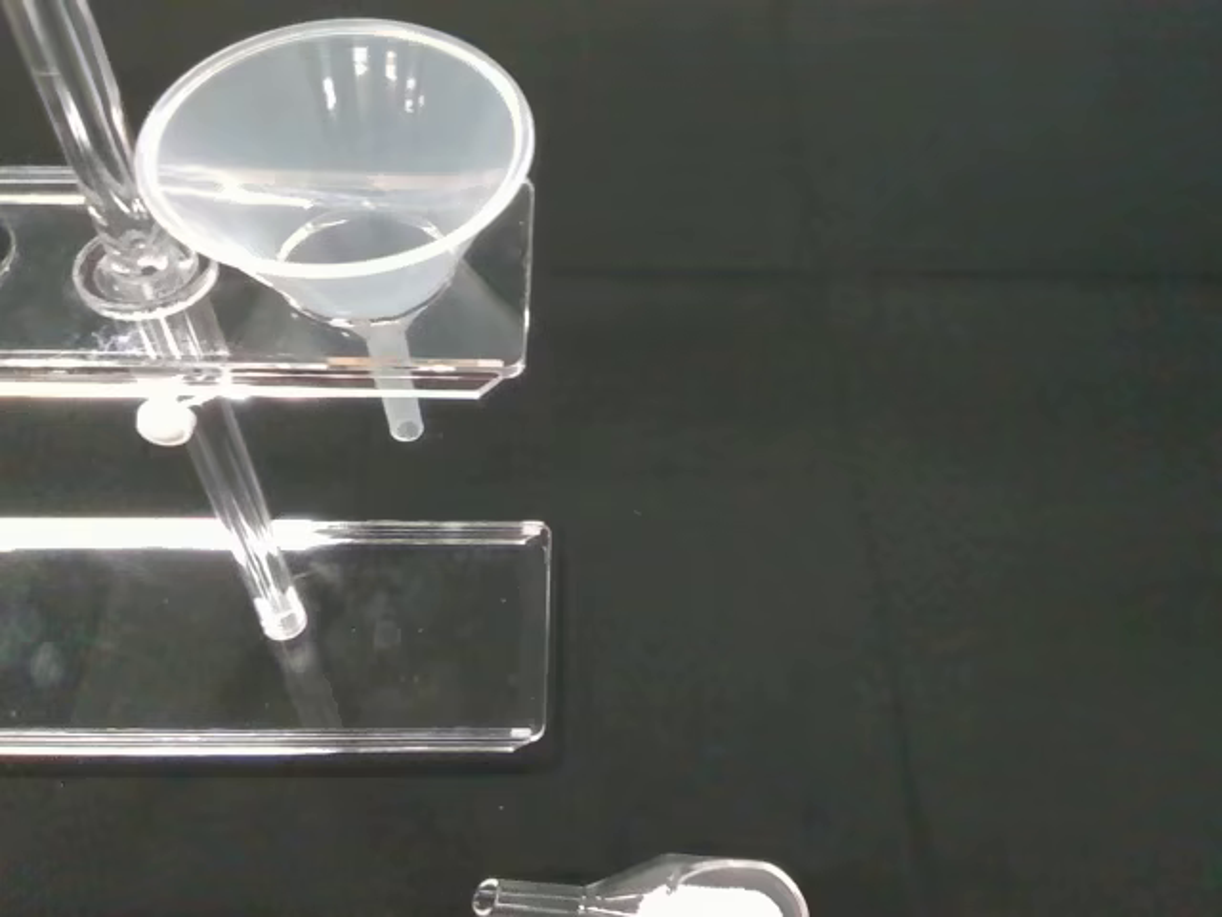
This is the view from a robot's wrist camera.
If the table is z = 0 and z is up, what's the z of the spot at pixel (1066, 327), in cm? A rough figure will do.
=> About 0 centimeters.
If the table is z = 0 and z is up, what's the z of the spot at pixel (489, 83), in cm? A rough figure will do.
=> About 23 centimeters.
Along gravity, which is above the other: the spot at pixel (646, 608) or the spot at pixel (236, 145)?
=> The spot at pixel (236, 145).
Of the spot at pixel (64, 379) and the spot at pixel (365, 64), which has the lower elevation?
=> The spot at pixel (64, 379).
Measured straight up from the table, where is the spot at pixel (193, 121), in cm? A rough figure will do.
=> About 22 centimeters.
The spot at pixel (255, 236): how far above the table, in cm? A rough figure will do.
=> About 20 centimeters.
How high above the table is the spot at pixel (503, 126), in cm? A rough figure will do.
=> About 22 centimeters.
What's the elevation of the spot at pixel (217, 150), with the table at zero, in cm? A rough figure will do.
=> About 22 centimeters.
